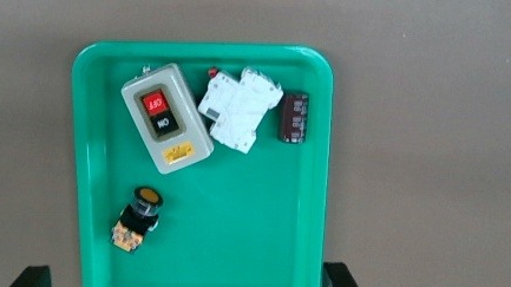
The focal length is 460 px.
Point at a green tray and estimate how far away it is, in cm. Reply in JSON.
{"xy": [229, 265], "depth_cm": 52.8}
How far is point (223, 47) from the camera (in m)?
0.454
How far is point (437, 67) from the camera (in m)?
0.474
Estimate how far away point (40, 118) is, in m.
0.504
